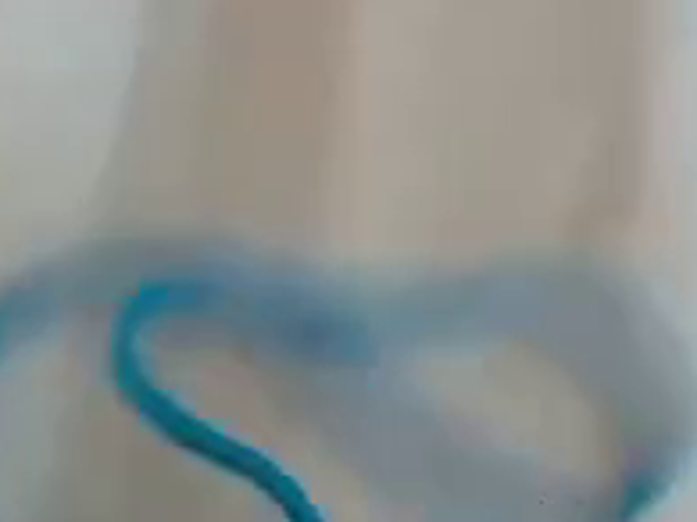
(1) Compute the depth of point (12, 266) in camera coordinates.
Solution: 12.4 cm
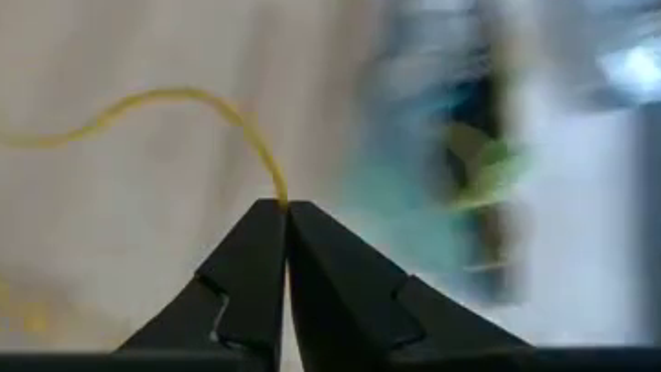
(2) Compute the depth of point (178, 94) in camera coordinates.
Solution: 22.6 cm
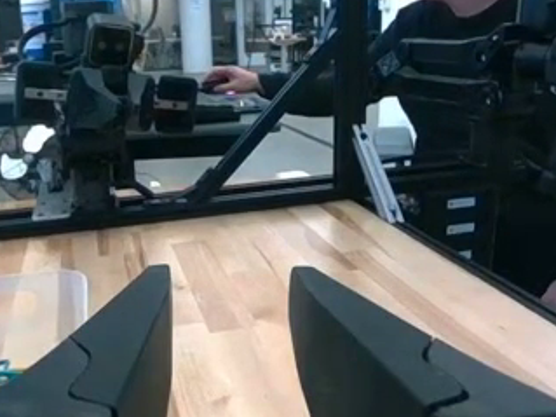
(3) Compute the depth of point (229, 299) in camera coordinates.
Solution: 42.3 cm
